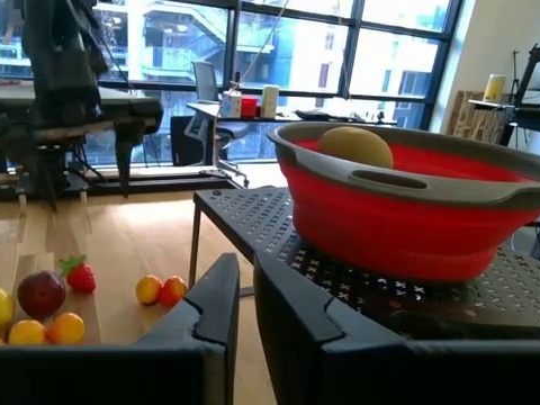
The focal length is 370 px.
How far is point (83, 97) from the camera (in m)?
0.35
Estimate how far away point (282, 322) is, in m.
0.08
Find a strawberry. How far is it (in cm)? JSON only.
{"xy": [78, 273], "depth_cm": 42.6}
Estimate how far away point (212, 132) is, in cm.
290.6
